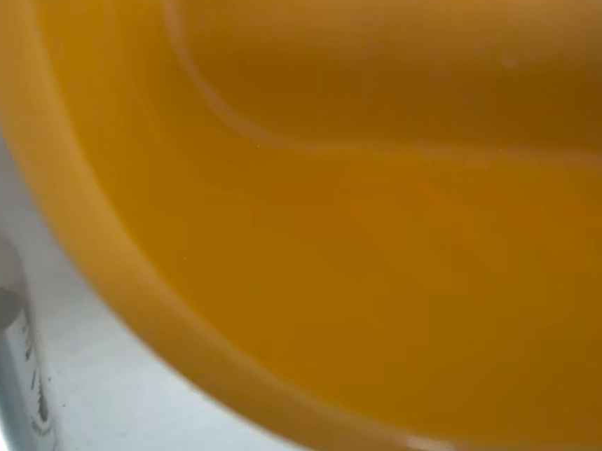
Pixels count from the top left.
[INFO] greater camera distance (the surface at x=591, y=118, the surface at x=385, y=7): the surface at x=591, y=118
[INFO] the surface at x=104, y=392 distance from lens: 12 centimeters
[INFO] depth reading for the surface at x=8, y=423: 10 centimeters
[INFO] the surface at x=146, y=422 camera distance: 13 centimeters
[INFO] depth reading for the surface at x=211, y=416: 13 centimeters
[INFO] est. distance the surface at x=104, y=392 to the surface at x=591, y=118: 13 centimeters
